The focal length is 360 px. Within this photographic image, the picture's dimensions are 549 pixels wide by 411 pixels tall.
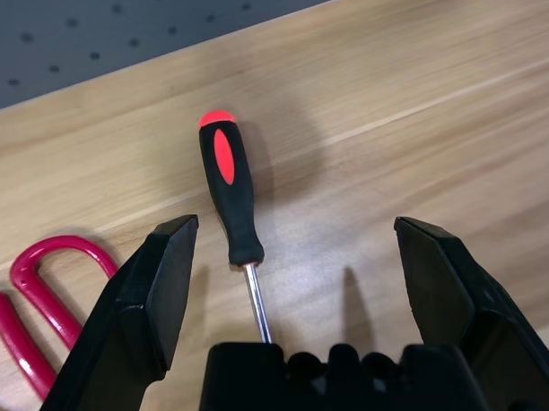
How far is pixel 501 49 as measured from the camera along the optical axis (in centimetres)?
22.2

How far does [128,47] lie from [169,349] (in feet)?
0.607

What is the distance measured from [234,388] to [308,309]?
0.128 meters

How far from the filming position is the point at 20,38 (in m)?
0.178

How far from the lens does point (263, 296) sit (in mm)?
181

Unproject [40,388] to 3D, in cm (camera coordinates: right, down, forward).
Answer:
(-11.0, 8.6, 16.3)

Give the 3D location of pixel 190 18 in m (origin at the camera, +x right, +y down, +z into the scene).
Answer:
(-0.050, -0.112, 0.209)

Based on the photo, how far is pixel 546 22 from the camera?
0.227 meters

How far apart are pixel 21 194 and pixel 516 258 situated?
10.81 inches

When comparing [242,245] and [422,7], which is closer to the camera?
[242,245]

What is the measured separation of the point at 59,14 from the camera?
17.6 cm

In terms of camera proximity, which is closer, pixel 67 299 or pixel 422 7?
pixel 67 299

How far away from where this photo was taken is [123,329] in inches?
3.09

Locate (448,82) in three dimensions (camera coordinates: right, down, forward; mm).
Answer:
(106, -76, 216)

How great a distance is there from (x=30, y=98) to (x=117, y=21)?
0.076 metres

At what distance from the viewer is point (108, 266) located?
182 millimetres

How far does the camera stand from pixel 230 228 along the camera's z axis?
6.98 inches

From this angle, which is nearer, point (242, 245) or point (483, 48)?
point (242, 245)

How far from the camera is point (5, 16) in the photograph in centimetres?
16.7

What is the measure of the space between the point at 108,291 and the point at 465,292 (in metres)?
0.084

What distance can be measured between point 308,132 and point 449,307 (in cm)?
14.2
